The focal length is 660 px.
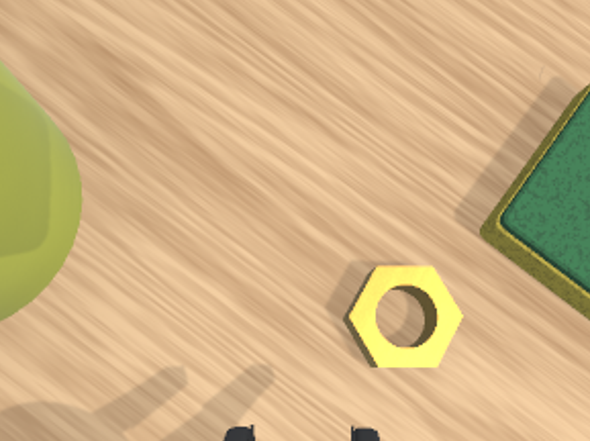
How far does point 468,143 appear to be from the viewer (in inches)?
9.37

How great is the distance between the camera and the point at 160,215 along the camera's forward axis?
0.227 metres

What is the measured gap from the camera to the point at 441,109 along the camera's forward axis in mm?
240

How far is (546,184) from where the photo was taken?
208mm

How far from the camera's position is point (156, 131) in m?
0.233

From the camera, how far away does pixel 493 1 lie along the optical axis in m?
0.250

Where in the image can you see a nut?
(429, 303)

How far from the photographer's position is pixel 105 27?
0.239 m

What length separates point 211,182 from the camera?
230 millimetres

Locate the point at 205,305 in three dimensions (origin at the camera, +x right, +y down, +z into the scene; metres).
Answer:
(-0.030, 0.028, 0.221)
